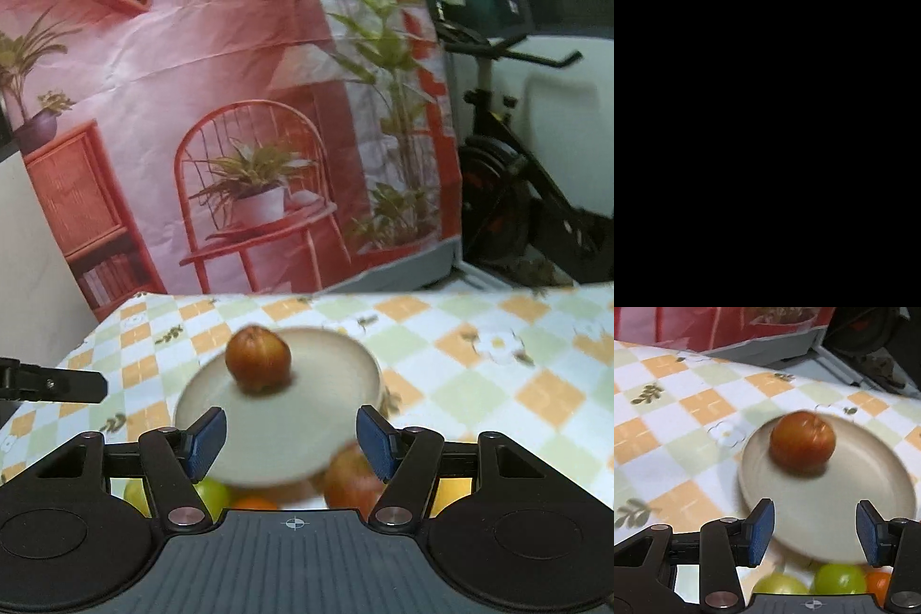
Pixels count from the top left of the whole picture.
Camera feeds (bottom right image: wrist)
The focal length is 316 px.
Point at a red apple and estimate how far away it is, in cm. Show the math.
Location: (803, 441)
Edges: (783, 470), (821, 417)
Apparent size = √((821 − 783)² + (470 − 417)²) = 65 px
Real size ≈ 7.2 cm
Distance from the camera = focal length × real size ÷ apparent size = 316 × 7.2 ÷ 65 = 35.0 cm
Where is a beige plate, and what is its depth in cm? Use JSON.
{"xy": [863, 485], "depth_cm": 36.2}
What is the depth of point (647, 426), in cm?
33.1
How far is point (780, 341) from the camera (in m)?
1.223
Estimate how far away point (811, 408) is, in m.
0.446
